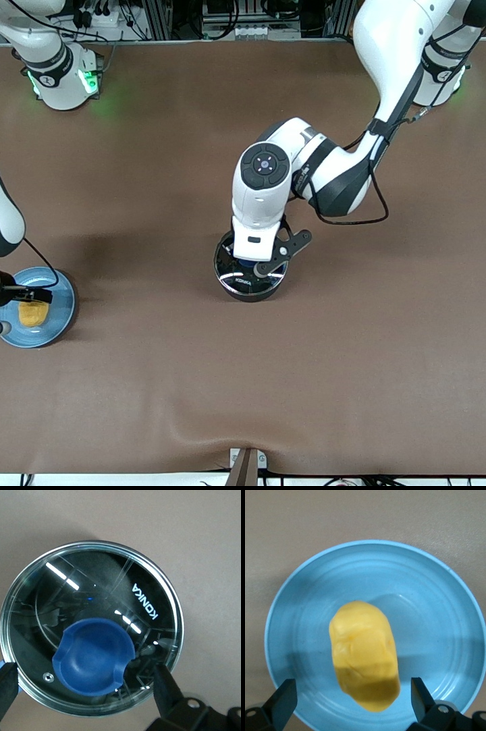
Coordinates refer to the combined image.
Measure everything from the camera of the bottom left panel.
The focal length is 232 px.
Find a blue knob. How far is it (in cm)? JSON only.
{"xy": [94, 653], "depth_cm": 17.4}
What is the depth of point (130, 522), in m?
0.281
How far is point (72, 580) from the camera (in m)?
0.250
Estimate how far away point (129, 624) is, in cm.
22.7
